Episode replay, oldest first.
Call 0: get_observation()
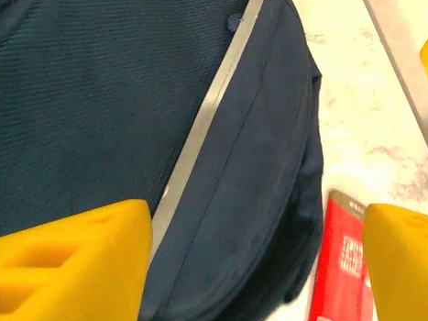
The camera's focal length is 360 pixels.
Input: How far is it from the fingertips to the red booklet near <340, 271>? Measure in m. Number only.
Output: 0.305
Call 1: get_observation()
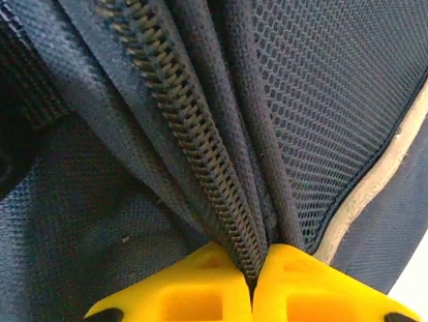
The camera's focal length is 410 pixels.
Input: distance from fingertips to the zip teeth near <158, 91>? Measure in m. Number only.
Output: 0.052
